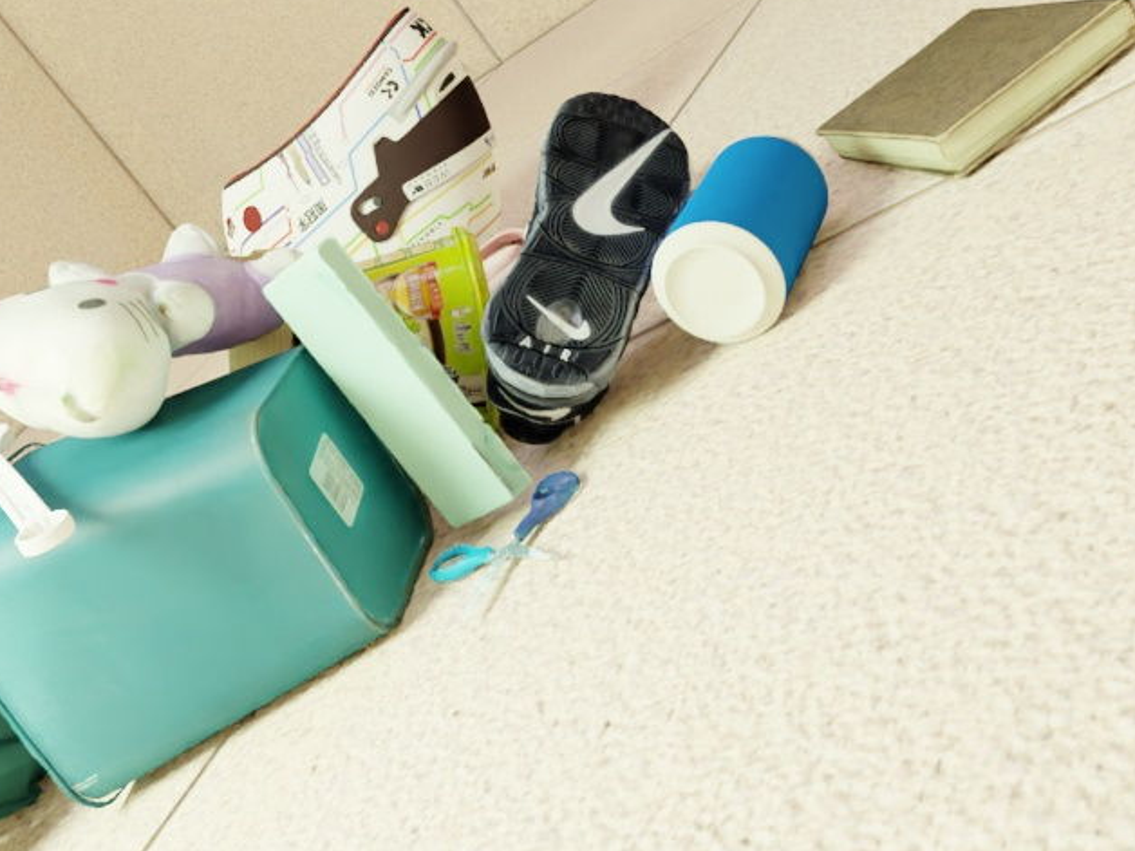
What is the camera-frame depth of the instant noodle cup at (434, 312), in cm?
112.7
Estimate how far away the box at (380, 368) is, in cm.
99.2
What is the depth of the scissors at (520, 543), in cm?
91.5
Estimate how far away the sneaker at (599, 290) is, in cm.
106.1
